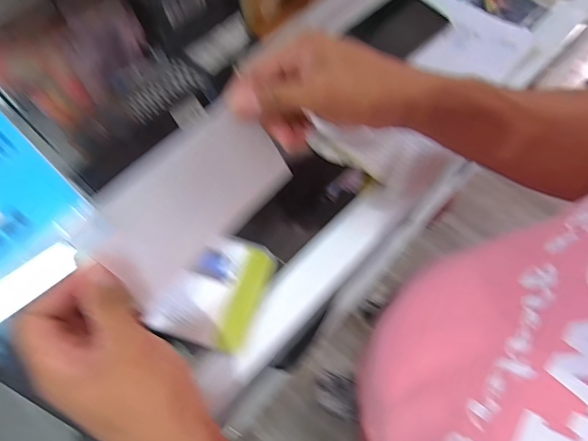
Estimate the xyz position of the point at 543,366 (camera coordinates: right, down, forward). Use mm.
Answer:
(121, 71, 192)

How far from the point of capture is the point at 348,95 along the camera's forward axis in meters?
0.275

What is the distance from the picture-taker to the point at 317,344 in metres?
1.332

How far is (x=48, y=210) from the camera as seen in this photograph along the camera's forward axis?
1.196 ft

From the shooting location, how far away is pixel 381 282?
139.2cm

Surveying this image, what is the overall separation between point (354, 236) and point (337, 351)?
1071mm

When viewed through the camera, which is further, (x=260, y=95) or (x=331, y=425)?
(x=331, y=425)

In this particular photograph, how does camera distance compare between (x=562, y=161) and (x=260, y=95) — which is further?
(x=562, y=161)

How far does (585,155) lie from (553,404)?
228mm

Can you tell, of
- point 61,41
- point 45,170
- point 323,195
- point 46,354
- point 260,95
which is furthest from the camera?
point 323,195

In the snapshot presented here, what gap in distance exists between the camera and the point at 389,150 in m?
0.383

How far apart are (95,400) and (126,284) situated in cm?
6.9

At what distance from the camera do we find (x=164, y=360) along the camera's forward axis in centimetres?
23.7

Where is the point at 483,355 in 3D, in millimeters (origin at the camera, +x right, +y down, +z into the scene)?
(110, 78, 231)

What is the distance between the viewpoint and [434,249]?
145.4 cm

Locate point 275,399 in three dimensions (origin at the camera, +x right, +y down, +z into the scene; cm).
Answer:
(-6.0, 56.9, 126.0)

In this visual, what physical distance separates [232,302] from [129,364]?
115mm

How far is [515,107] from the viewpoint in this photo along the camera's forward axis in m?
0.308

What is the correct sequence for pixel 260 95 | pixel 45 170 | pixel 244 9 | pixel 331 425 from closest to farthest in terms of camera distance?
pixel 260 95, pixel 45 170, pixel 244 9, pixel 331 425

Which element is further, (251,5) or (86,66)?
(251,5)

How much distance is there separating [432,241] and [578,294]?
1312 mm

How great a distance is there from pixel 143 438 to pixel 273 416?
114.8cm

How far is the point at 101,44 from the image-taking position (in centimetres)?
34.6
